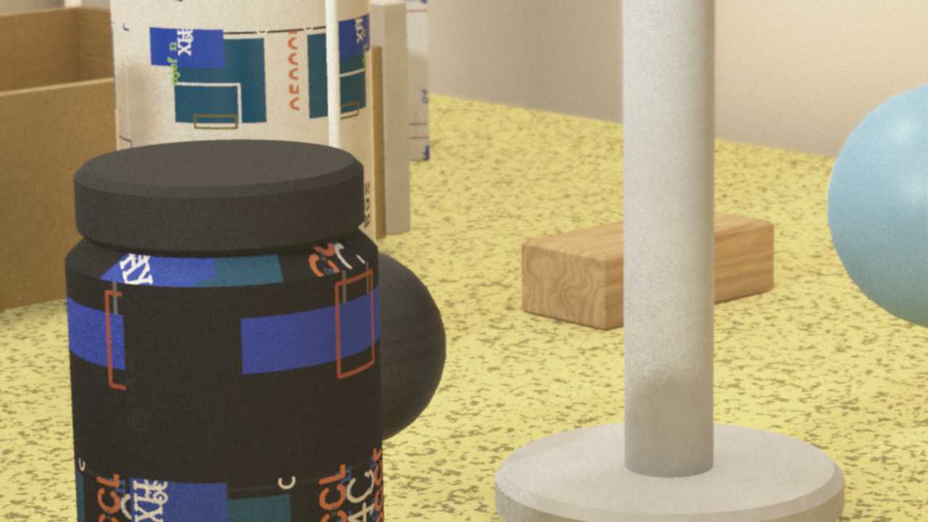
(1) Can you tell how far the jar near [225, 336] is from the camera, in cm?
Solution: 55.8 cm
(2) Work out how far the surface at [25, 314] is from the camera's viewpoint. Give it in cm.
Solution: 105.3 cm
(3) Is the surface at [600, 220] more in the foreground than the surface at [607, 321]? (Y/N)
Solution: N
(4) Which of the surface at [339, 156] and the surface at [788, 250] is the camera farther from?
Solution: The surface at [788, 250]
